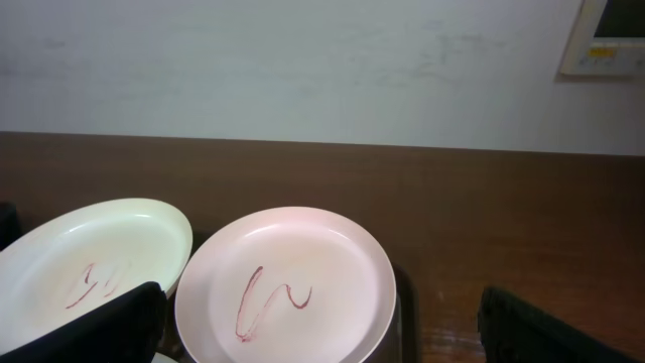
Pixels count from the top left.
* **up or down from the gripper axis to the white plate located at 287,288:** down
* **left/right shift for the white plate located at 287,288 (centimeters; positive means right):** -2.9
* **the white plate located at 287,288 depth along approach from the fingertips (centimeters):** 15.4
